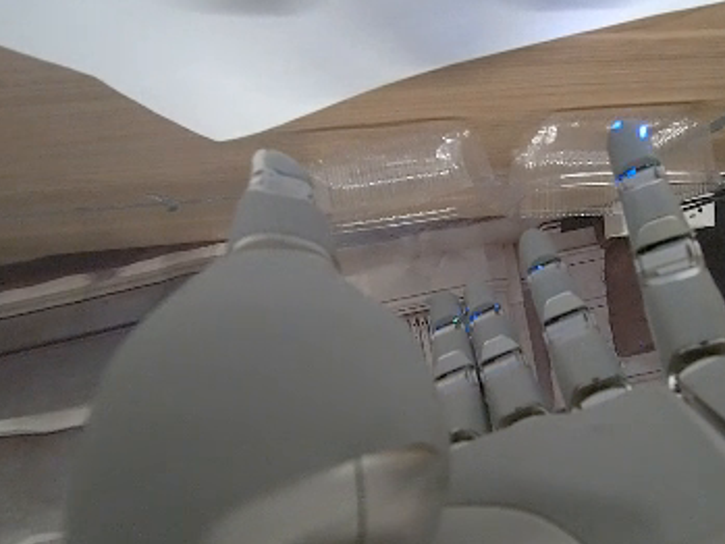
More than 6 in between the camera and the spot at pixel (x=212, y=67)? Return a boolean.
true
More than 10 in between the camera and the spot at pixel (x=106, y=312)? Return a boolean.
true
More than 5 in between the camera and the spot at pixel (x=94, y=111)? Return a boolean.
true
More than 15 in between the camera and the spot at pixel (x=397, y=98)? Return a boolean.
false
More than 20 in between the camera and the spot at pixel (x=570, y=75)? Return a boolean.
false
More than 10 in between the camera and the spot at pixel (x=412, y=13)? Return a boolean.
false
